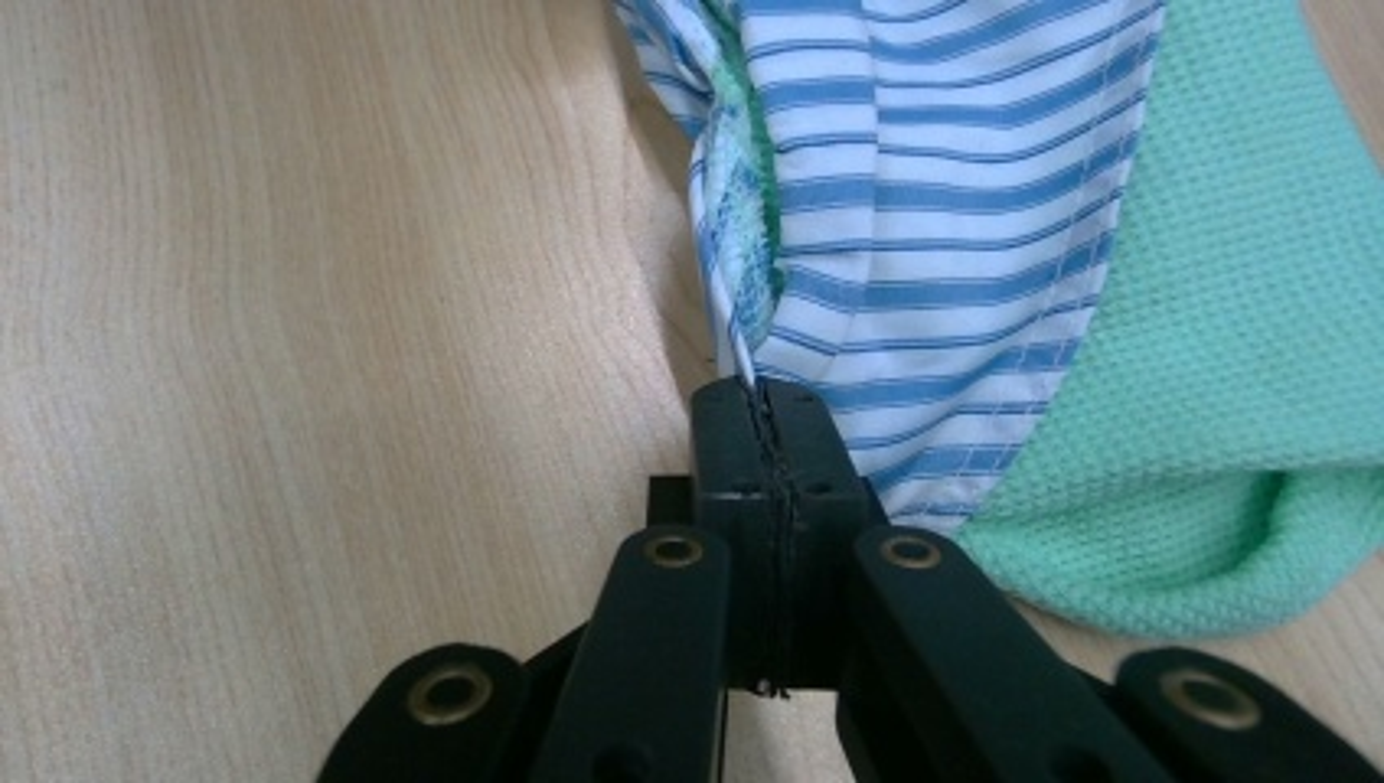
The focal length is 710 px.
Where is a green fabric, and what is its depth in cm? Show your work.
Location: (1179, 517)
Edge pixels: (1135, 631), (1341, 109)
Span in pixels = √((1341 - 1135)² + (631 - 109)²) = 561 px
True span ≈ 8.0 cm
Depth = focal length · true span / span in pixels = 710 · 8.0 / 561 = 10.1 cm
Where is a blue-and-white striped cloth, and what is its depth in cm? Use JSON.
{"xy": [915, 128], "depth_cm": 9.7}
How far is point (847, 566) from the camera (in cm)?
7.4
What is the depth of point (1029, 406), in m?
0.09
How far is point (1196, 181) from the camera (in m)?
0.11
